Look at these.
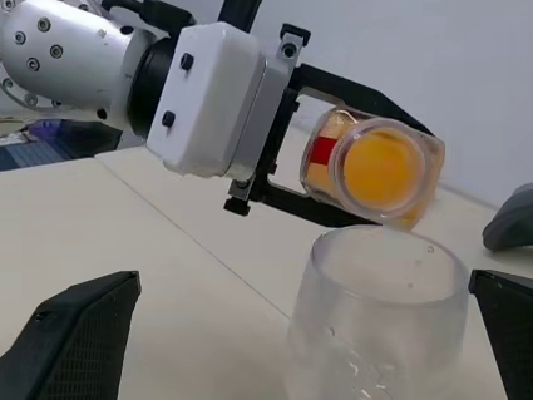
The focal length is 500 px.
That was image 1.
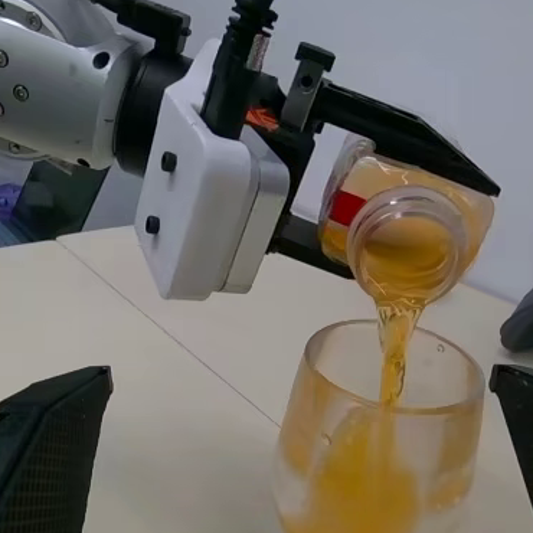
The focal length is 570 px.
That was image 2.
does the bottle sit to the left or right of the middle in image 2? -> right
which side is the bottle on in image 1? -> right
